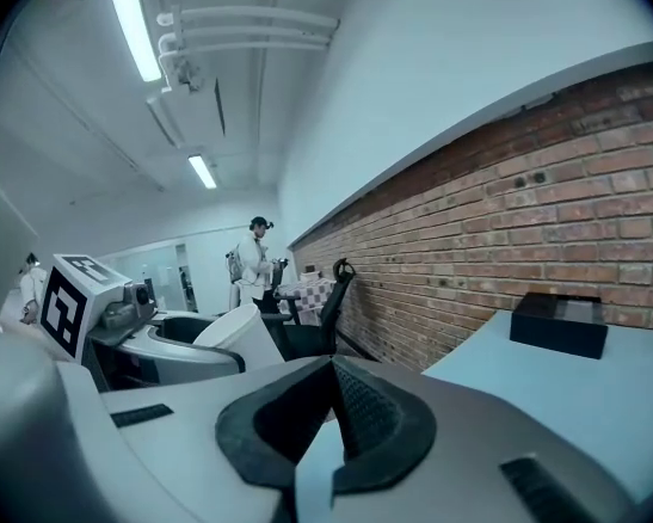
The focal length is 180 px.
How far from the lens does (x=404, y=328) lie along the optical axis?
3.444 ft

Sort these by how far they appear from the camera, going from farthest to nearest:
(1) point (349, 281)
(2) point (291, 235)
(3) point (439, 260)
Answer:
(2) point (291, 235) → (1) point (349, 281) → (3) point (439, 260)

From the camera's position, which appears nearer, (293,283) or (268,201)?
(293,283)

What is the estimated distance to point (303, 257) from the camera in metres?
3.426

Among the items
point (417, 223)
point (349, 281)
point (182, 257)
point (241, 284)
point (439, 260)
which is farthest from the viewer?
point (182, 257)

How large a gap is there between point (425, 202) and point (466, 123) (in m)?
0.398

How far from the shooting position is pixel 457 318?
2.246 feet

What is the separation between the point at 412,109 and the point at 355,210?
0.866m

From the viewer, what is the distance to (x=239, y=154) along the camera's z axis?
2.895 m

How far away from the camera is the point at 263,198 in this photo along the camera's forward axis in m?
4.336

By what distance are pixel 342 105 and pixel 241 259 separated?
5.671 feet

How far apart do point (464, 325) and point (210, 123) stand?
2.872 meters

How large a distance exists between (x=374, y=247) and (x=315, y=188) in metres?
0.952

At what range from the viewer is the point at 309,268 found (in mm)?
2452

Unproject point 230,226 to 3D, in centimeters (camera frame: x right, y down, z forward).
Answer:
(-232.4, -86.6, 410.3)

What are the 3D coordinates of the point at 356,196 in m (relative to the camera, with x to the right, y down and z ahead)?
(0.204, -0.451, 1.201)

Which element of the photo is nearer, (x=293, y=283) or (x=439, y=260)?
(x=439, y=260)

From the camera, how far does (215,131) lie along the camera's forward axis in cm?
178.2

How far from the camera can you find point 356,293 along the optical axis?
1.606 meters

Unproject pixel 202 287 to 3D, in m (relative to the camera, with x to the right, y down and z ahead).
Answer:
(-3.013, 0.601, 3.889)

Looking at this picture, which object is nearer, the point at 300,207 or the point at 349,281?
the point at 349,281

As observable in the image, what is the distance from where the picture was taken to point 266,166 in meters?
3.492

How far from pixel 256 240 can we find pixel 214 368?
6.697 feet
